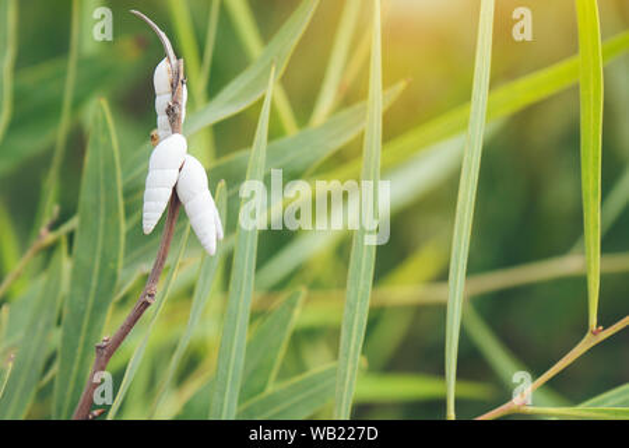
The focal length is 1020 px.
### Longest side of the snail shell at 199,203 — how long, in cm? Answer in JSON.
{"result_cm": 2.4}

